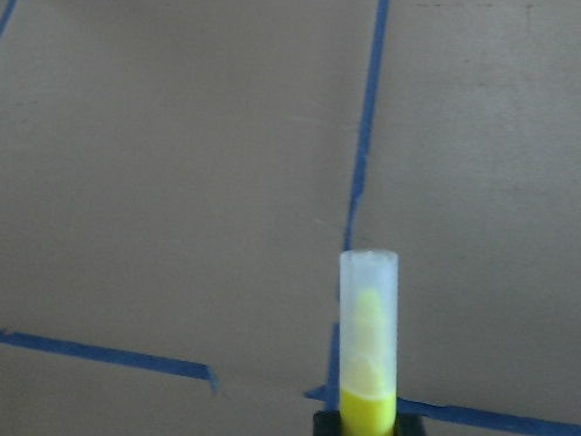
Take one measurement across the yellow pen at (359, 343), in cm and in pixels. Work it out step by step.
Real size ~ 1.5 cm
Opposite edges: (340, 343), (396, 343)
Size in the image = 396 - 340 = 56 px
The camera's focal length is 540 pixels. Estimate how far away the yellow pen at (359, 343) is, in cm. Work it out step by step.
Depth = focal length * real size / size in the image = 540 * 1.5 / 56 = 14.5 cm
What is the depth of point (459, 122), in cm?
42.5
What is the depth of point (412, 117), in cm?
43.5
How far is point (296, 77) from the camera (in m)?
0.472
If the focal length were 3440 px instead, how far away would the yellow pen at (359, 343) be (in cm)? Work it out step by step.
Depth = focal length * real size / size in the image = 3440 * 1.5 / 56 = 92.1 cm
